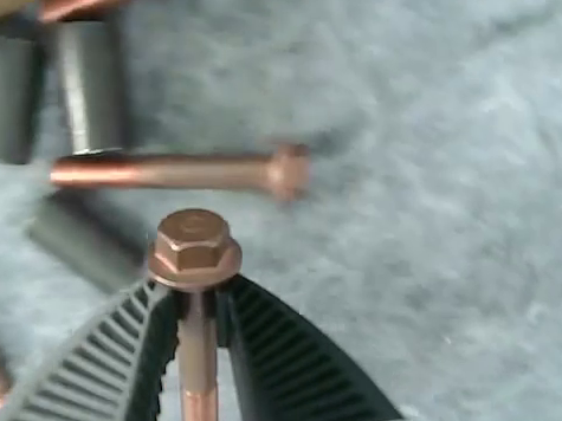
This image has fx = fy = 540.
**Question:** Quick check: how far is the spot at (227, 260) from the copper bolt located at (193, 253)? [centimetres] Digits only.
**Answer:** 0.9

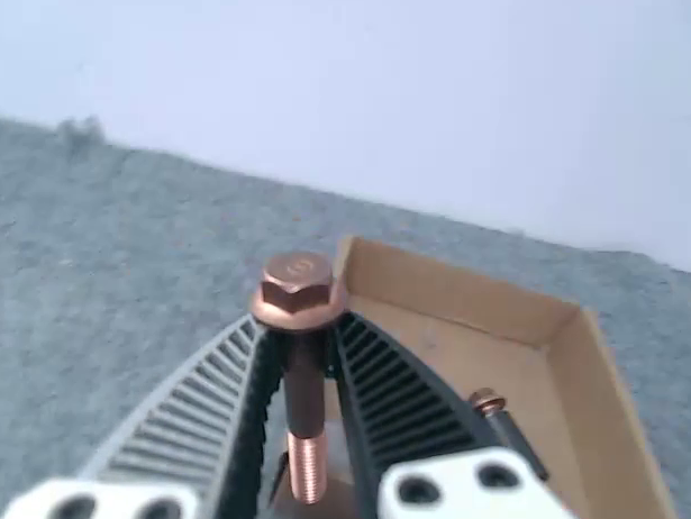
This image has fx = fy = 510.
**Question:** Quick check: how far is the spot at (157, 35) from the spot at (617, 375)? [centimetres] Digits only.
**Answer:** 33.5

